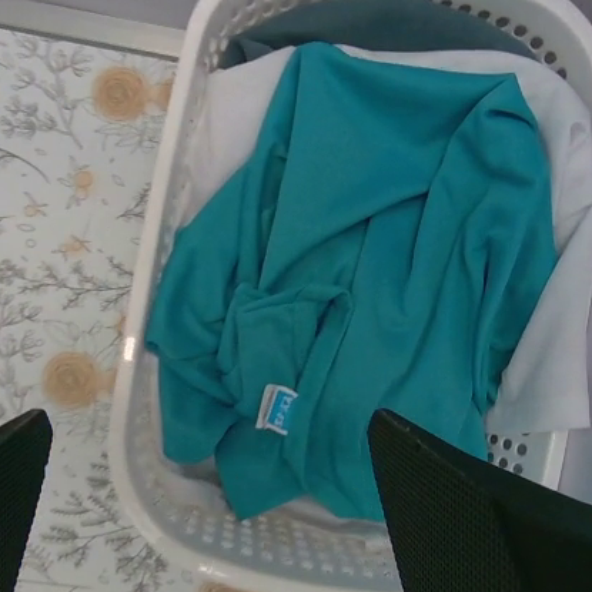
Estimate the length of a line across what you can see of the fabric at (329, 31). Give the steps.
Real size ≈ 14.7 cm
Edges: (237, 35), (493, 26)
Size in pixels = sqrt((493 - 237)^2 + (35 - 26)^2) = 256 px
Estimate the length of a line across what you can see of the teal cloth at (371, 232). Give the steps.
Real size ≈ 25.7 cm
Edges: (270, 508), (432, 70)
Size in pixels = sqrt((432 - 270)^2 + (508 - 70)^2) = 467 px
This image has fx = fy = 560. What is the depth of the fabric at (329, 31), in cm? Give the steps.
Distance from the camera = focal length * real size / size in pixels = 560 * 14.7 / 256 = 32.2 cm
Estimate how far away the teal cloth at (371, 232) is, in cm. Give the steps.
Distance from the camera = focal length * real size / size in pixels = 560 * 25.7 / 467 = 30.8 cm
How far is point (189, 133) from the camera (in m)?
0.309
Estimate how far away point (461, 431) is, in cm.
32.8
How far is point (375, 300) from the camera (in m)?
0.300
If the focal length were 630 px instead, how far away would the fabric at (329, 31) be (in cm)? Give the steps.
Distance from the camera = focal length * real size / size in pixels = 630 * 14.7 / 256 = 36.2 cm
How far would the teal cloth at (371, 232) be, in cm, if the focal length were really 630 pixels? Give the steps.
Distance from the camera = focal length * real size / size in pixels = 630 * 25.7 / 467 = 34.7 cm
